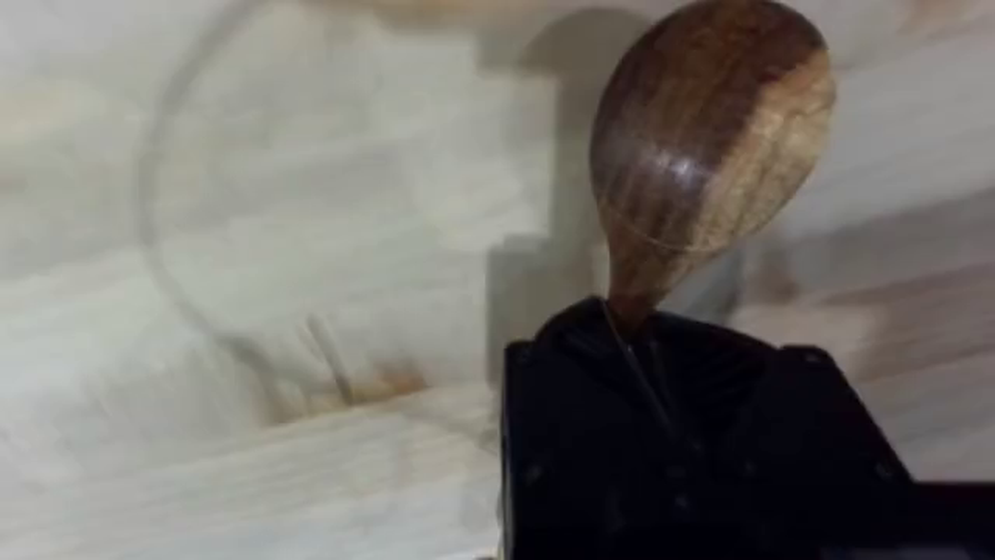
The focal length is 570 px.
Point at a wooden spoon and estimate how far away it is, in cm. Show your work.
Location: (703, 143)
Edges: (622, 58), (758, 229)
Apparent size = √((758 − 622)² + (229 − 58)²) = 218 px
Real size ≈ 6.5 cm
Depth = focal length × real size / apparent size = 570 × 6.5 / 218 = 17.0 cm
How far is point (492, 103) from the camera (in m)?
0.218
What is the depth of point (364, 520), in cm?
27.3
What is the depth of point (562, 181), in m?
0.227
